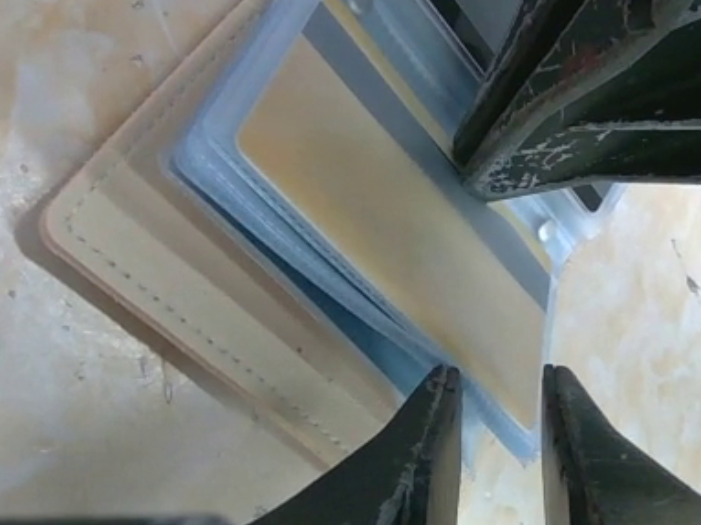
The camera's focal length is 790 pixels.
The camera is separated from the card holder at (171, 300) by 5.7 inches.
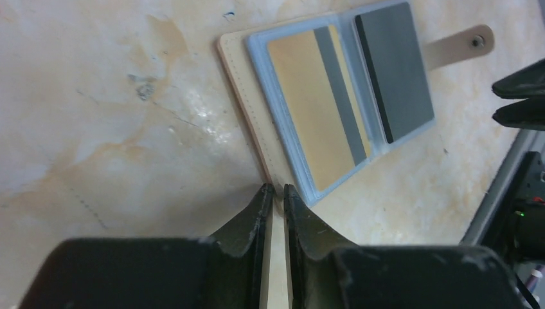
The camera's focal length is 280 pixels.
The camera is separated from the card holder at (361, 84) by 7.1 inches.
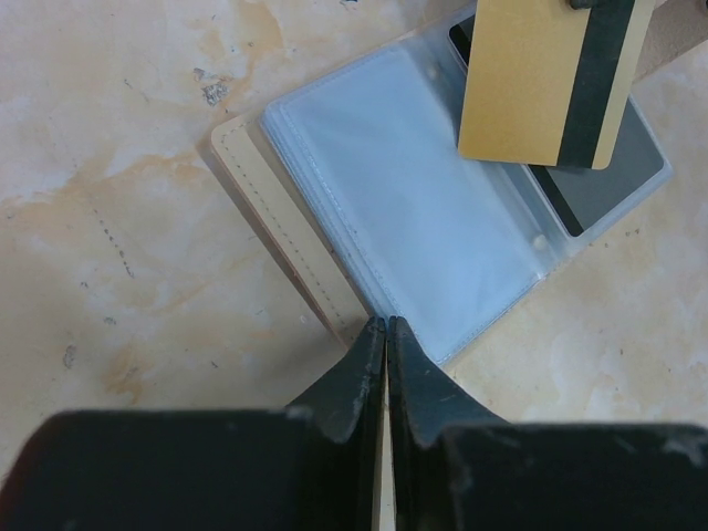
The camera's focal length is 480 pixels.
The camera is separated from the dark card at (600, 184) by 6.7 inches.
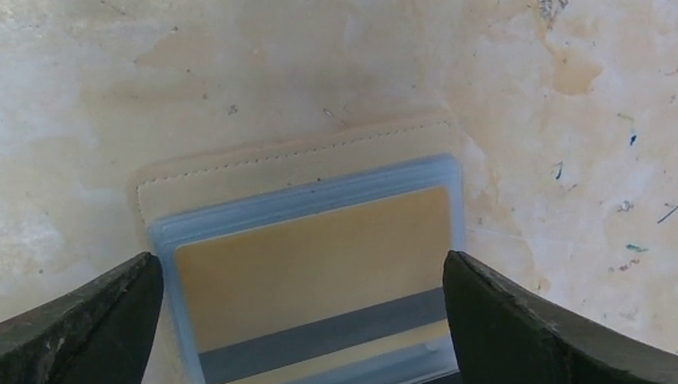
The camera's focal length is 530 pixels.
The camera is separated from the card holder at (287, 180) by 6.5 inches.
